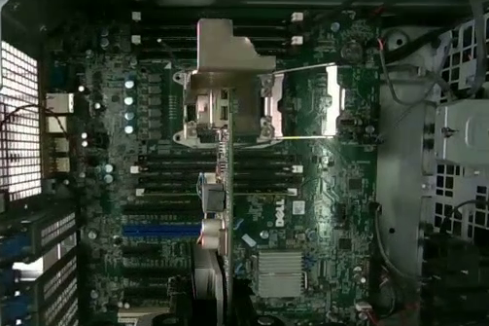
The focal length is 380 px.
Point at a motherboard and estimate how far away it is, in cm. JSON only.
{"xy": [295, 146], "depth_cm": 36.1}
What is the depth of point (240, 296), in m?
0.137
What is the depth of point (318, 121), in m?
0.359
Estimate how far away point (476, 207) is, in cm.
32.1
